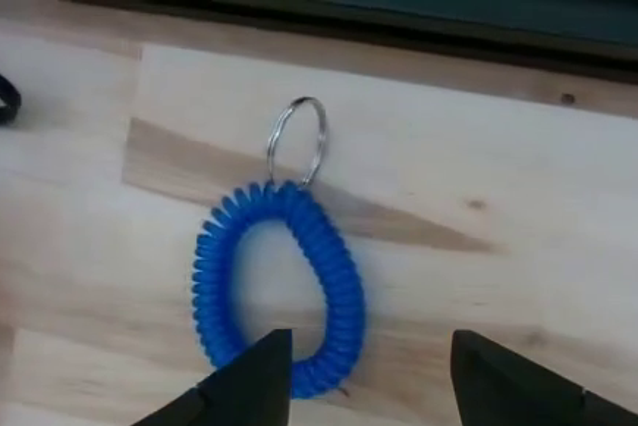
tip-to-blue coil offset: 22 millimeters left / 28 millimeters up / 25 millimeters forward
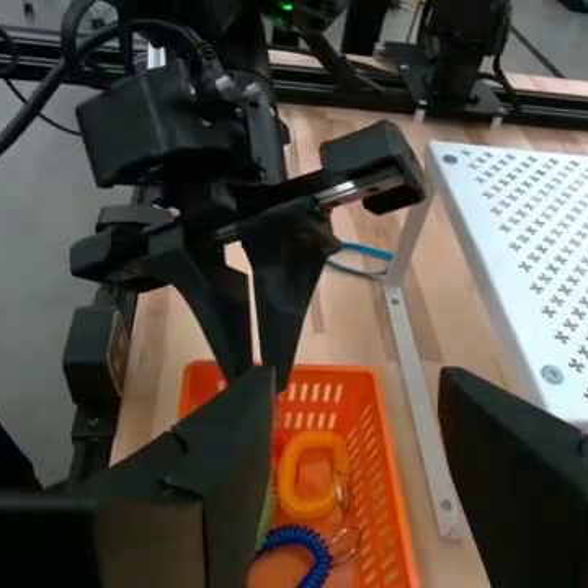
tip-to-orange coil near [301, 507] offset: 14 millimeters left / 158 millimeters down / 140 millimeters forward
